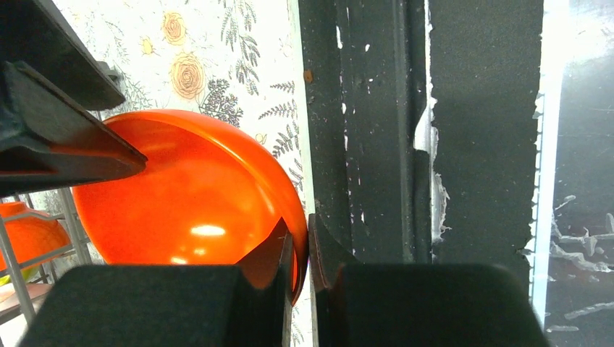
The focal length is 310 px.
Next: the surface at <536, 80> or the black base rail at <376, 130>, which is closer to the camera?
The surface at <536, 80>

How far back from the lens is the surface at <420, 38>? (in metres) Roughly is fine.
0.19 m

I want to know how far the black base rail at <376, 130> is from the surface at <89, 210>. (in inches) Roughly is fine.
7 in

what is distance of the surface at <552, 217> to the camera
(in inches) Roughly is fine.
7 in

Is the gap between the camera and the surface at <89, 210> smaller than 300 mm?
Yes

